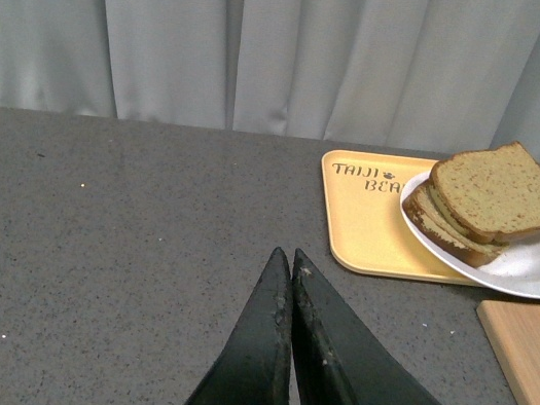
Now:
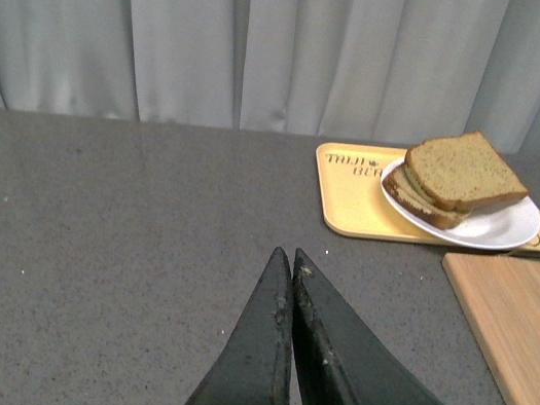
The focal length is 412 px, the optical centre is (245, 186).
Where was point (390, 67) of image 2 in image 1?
[411, 62]
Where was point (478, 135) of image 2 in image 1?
[518, 147]
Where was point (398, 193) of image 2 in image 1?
[423, 221]
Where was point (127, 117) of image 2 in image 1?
[102, 114]
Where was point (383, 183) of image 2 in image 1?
[403, 205]
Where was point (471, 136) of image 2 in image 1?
[510, 148]
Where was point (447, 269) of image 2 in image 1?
[485, 322]
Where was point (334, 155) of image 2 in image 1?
[343, 165]
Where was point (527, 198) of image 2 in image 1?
out of view
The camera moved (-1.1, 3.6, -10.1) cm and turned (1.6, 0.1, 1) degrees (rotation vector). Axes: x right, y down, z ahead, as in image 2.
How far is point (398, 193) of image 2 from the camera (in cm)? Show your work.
Match in image 1: (423, 221)
Lens distortion: small
Without the rotation = (423, 221) rotated by (-1.6, -0.1, -1) degrees = (423, 229)
Parallax in y = 229 - 193 = 36 px
Pixels from centre = 229 - 186 = 43 px
Depth = (focal length * move down - pixels from centre * move ahead) / parallax = (412 * 3.6 - 43 * (-10.1)) / 36 = (1483.2 - (-434.3)) / 36 = 1917.5 / 36 = 53.3 cm
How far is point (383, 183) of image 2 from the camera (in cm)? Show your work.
Match in image 1: (403, 205)
Lens distortion: small
Without the rotation = (403, 205) rotated by (-1.6, -0.1, -1) degrees = (403, 214)
Parallax in y = 214 - 183 = 31 px
Pixels from centre = 214 - 186 = 28 px
Depth = (focal length * move down - pixels from centre * move ahead) / parallax = (412 * 3.6 - 28 * (-10.1)) / 31 = (1483.2 - (-282.8)) / 31 = 1766 / 31 = 57.0 cm
